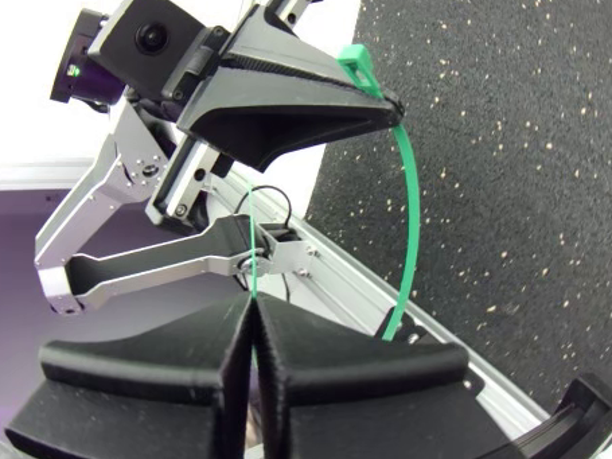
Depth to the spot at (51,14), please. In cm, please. about 34.3 cm
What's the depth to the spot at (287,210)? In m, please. about 0.552 m
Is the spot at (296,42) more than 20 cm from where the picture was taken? no
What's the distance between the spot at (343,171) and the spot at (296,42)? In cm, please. about 35.5 cm
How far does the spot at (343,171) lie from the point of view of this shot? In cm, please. about 45.0 cm
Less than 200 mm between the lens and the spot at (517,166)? no
